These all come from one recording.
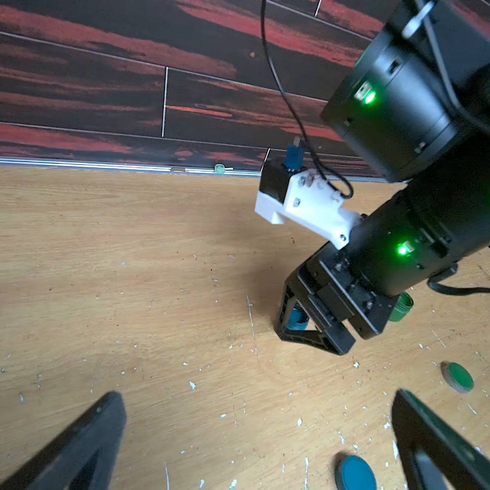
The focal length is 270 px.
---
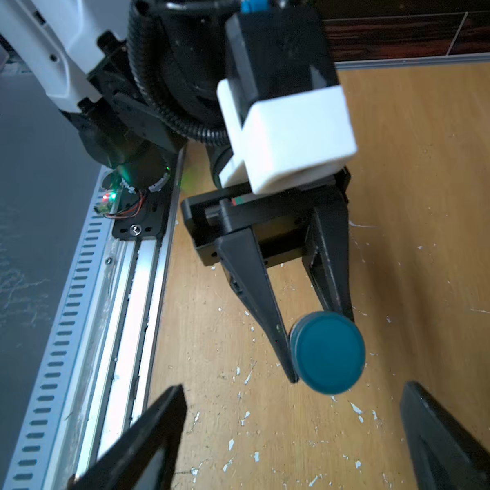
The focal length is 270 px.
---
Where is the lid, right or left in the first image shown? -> right
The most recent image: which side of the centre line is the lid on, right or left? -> right
